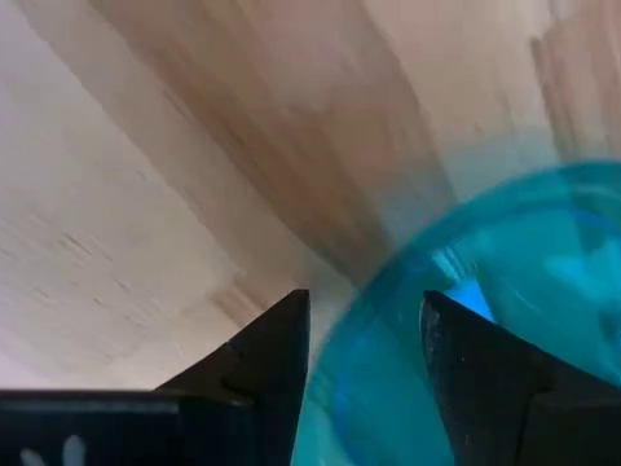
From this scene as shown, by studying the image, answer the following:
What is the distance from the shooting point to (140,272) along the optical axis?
0.10 m

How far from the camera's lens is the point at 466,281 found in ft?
0.43

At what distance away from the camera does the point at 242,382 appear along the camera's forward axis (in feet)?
0.20

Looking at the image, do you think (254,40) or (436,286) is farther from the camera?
(436,286)

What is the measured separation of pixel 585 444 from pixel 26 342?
11.7 centimetres

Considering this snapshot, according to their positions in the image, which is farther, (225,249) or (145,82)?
(225,249)

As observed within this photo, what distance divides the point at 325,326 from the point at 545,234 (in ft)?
0.26

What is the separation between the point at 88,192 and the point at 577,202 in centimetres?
14.0

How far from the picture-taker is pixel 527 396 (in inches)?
2.25

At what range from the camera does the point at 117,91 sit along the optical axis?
0.09m

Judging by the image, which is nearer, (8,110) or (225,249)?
(8,110)

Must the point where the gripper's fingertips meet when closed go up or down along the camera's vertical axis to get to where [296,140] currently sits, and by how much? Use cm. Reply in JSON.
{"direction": "up", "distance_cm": 4.2}

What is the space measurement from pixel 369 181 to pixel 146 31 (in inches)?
2.38

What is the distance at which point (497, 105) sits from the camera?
0.11 metres

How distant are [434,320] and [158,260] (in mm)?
67

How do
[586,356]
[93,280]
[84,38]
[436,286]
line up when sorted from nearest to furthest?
[84,38]
[93,280]
[436,286]
[586,356]

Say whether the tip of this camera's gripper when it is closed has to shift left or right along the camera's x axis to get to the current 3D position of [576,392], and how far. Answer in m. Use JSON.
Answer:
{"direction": "right", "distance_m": 0.021}

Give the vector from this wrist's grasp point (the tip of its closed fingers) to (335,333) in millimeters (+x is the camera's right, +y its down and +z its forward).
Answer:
(-8, 11, 19)

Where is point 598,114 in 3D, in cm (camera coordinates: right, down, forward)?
(8.6, -3.5, 12.0)

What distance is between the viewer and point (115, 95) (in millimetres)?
87

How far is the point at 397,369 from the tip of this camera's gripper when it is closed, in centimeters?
4.4

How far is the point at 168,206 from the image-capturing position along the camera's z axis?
0.10 meters

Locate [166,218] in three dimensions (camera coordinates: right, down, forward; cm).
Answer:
(-3.4, -0.3, 10.1)

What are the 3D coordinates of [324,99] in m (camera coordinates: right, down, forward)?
(0.003, -0.031, 0.098)

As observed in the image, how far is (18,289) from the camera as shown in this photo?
9.9cm

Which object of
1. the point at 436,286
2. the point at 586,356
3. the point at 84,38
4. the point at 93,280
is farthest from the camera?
the point at 586,356

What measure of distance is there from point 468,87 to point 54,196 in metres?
0.10
